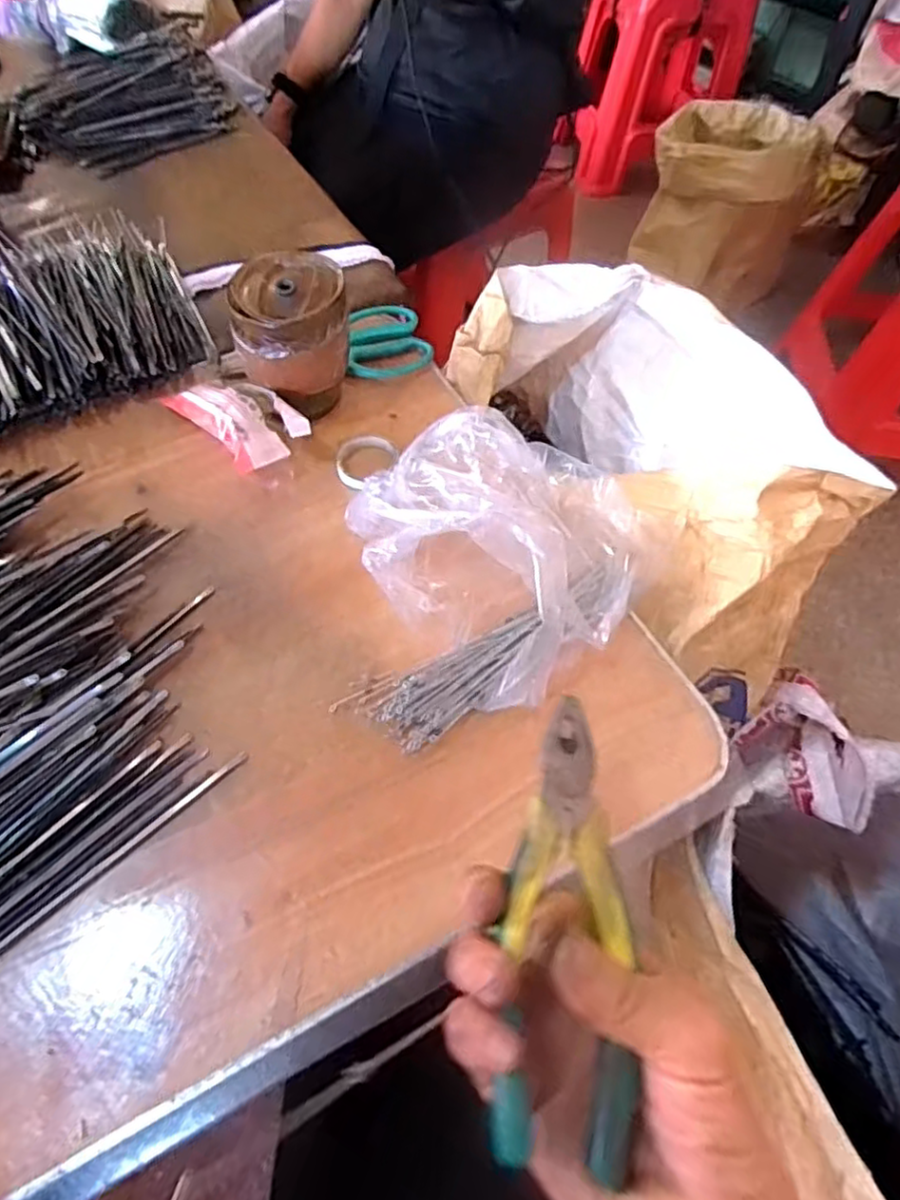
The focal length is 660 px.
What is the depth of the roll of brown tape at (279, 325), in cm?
50.8
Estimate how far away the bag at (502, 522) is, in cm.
42.9
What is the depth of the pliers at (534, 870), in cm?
25.8
